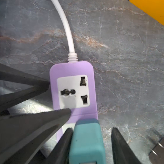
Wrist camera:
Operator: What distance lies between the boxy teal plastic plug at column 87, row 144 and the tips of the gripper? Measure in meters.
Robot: 0.024m
